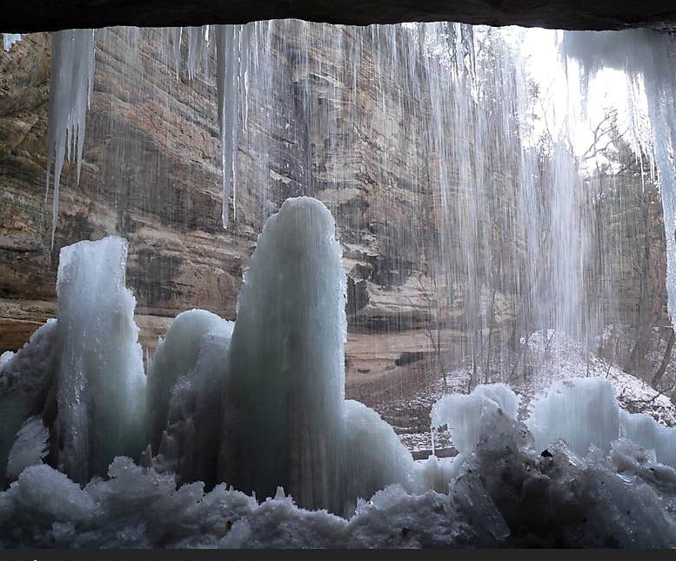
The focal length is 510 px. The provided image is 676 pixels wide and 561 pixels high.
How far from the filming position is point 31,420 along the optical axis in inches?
127

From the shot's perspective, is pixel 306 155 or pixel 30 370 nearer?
pixel 30 370

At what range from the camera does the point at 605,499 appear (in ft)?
7.59

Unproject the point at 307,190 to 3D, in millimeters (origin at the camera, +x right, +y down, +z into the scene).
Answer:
(-726, -2171, 12442)

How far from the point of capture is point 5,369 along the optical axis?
348 centimetres

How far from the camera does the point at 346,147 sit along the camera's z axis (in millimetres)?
12491

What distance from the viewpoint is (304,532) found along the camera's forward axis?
2301 millimetres

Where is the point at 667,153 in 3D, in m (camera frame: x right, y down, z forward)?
(2.61, -1.01, 4.02)

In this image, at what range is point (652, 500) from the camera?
232 cm

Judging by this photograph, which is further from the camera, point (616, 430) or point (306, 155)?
point (306, 155)

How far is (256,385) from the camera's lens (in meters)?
2.96

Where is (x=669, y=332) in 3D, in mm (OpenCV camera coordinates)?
(8091, 1273, 12279)

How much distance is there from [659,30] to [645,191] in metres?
11.3

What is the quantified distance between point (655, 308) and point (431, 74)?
8517 mm

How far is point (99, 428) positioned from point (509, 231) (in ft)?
43.1

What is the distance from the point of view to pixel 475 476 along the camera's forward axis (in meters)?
2.50

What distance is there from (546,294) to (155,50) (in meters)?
11.5

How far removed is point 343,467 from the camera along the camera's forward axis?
2.91 m

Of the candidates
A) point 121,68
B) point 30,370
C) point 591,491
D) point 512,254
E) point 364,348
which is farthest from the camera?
point 512,254

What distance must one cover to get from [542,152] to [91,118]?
1113 centimetres

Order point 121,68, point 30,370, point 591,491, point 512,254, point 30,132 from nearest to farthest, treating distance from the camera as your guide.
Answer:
point 591,491
point 30,370
point 30,132
point 121,68
point 512,254

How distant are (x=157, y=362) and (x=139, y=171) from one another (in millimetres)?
7036

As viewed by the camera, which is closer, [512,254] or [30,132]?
[30,132]
